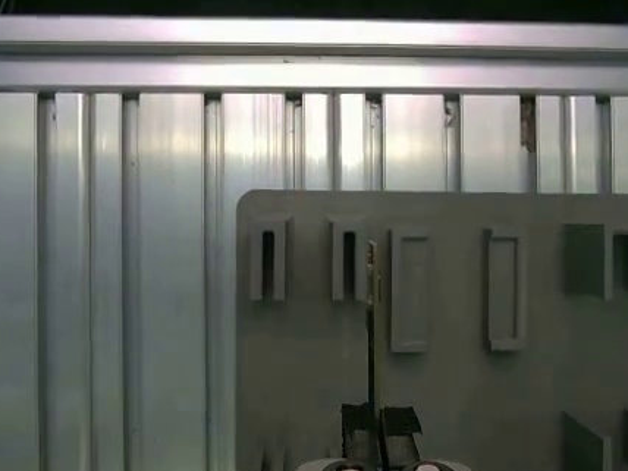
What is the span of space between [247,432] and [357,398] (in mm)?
55

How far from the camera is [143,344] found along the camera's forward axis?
28.8cm

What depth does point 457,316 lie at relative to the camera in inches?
11.13

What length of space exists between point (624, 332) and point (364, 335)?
0.131 m

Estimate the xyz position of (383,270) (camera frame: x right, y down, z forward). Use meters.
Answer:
(0.033, 0.017, 0.277)

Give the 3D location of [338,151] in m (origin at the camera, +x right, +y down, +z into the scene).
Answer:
(0.012, -0.042, 0.289)

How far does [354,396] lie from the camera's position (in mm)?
283

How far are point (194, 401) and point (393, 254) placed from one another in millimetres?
121

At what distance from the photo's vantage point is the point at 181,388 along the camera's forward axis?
28.9 centimetres

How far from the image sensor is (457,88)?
28.8 centimetres

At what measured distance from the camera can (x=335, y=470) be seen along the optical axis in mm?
113

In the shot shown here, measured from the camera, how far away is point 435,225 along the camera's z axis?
0.281m

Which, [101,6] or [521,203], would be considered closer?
[521,203]

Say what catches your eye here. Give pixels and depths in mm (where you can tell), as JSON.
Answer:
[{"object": "ram", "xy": [371, 316]}, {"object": "ribbed aluminium table", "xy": [49, 288], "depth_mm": 287}, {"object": "grey holder tray", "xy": [458, 405], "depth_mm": 285}]

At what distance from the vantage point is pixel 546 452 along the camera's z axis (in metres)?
0.286
